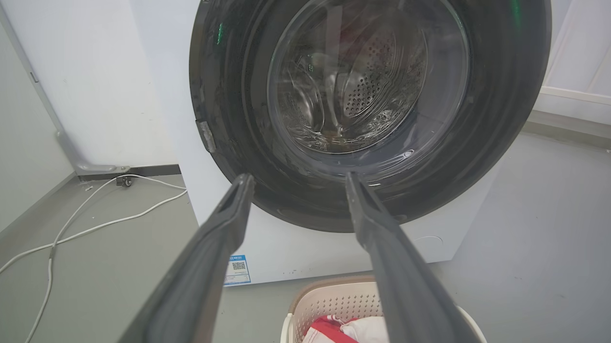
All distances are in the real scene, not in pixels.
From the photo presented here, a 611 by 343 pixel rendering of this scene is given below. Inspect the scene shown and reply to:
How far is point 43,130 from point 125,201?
15.61 inches

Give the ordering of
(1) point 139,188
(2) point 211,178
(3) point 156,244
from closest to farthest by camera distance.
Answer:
(2) point 211,178 < (3) point 156,244 < (1) point 139,188

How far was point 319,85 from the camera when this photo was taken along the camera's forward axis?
0.398 meters

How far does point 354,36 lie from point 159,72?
0.935ft

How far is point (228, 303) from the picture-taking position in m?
0.594

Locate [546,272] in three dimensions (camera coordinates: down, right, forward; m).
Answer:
(0.282, 0.667, 0.624)

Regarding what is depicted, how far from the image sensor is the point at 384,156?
0.456m

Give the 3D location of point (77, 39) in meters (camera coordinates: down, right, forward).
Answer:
(-0.446, -0.770, 0.740)

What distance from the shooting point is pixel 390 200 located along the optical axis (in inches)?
17.58

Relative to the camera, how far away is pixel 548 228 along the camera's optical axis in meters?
0.753

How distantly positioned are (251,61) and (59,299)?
83.1cm

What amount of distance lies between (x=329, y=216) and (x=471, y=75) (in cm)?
32.4

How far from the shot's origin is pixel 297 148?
0.420 m

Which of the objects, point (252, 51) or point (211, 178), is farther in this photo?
point (211, 178)

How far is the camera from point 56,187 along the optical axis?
916mm

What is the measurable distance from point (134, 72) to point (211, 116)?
2.488 ft

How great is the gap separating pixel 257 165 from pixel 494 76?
0.382 m

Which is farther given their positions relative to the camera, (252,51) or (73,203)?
(73,203)

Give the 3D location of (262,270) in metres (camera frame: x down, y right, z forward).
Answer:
(0.243, -0.106, 0.579)

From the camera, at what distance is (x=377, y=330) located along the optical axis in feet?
1.540

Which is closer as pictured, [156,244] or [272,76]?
[272,76]

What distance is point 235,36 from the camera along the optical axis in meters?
0.282

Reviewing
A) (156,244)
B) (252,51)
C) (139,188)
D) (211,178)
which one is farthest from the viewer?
(139,188)
